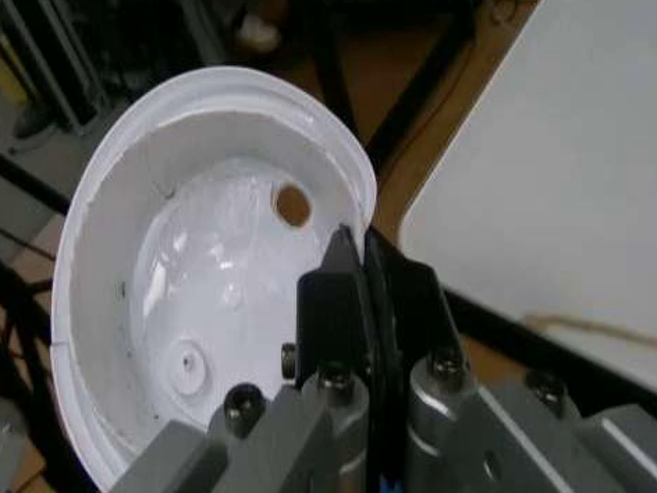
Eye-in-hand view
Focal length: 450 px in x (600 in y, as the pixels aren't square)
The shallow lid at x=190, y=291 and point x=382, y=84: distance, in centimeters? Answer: 170.1 cm
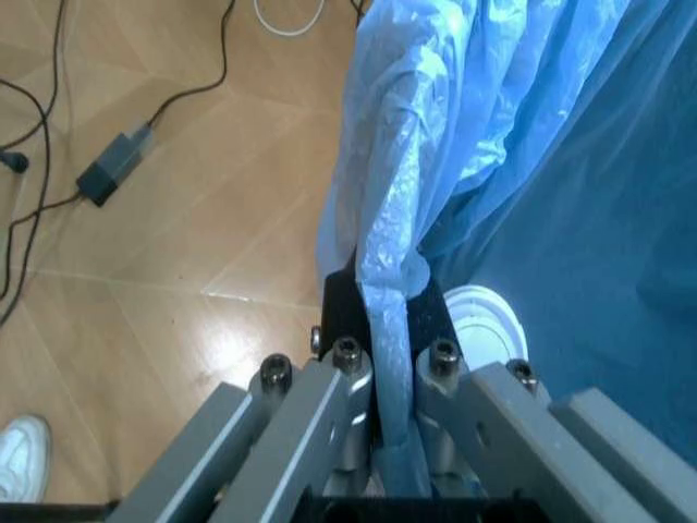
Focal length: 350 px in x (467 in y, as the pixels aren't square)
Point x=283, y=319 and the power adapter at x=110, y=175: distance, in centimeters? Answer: 43.8 cm
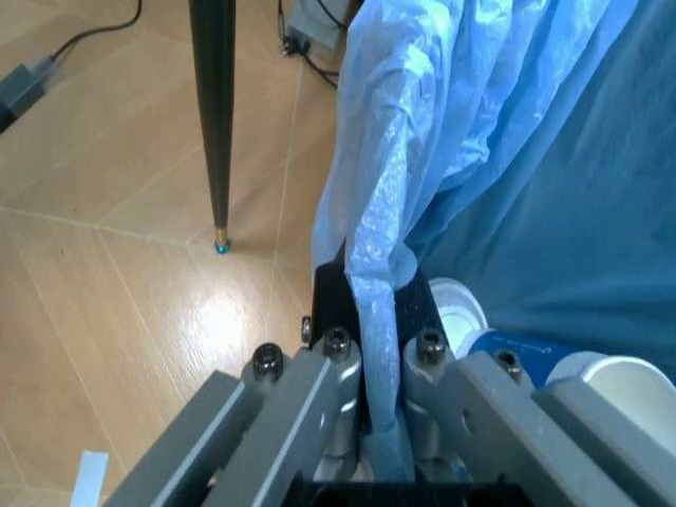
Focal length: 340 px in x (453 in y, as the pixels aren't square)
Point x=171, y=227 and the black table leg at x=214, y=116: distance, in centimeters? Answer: 40.4 cm
